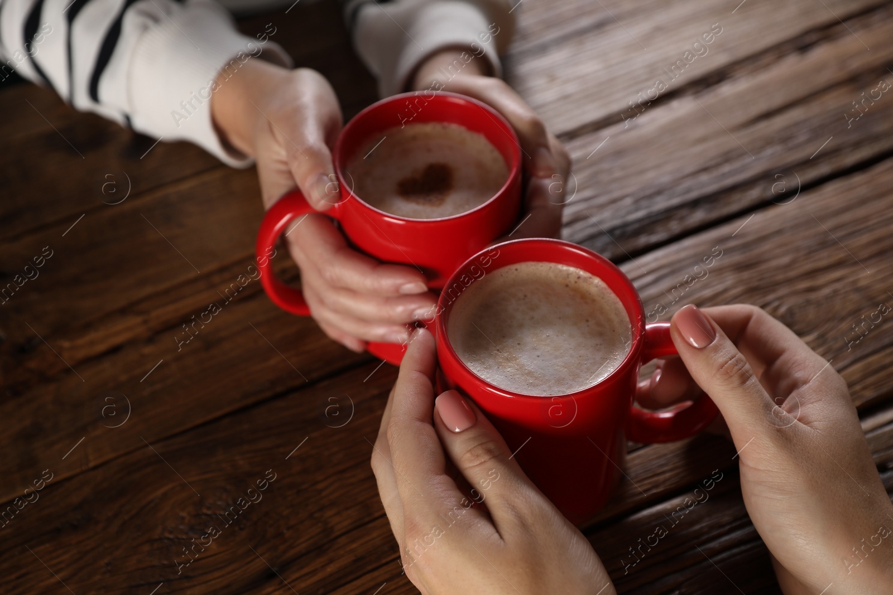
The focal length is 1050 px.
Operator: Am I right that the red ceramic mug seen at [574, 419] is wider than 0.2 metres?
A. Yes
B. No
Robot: B. No
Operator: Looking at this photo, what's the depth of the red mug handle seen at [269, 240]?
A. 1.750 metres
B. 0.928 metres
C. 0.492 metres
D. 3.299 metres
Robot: C. 0.492 metres
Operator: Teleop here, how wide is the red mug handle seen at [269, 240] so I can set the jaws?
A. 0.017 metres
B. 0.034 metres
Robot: B. 0.034 metres
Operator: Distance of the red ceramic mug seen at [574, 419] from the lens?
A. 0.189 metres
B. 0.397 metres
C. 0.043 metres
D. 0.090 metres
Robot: B. 0.397 metres
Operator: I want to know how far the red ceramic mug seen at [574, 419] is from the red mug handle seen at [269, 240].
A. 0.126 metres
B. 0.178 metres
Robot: B. 0.178 metres
